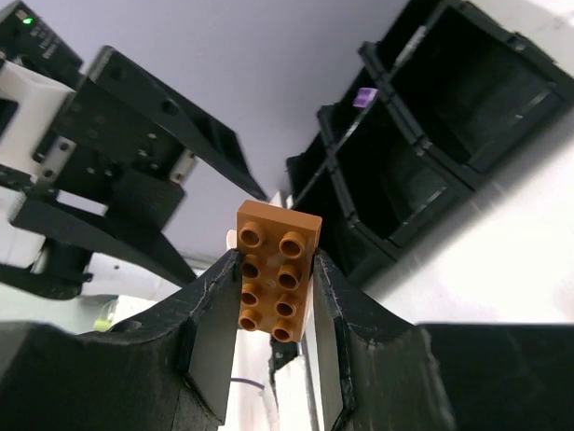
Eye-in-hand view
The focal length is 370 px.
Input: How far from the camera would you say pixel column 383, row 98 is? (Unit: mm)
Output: The depth is 450 millimetres.
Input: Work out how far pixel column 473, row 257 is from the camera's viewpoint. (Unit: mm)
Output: 372 millimetres, roughly.
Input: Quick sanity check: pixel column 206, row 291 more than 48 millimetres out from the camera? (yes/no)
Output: Yes
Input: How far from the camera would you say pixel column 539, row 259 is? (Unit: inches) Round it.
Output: Roughly 12 inches from the viewpoint.
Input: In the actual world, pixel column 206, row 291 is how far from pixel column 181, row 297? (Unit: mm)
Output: ~7 millimetres
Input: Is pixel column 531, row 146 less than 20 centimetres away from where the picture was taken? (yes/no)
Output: No
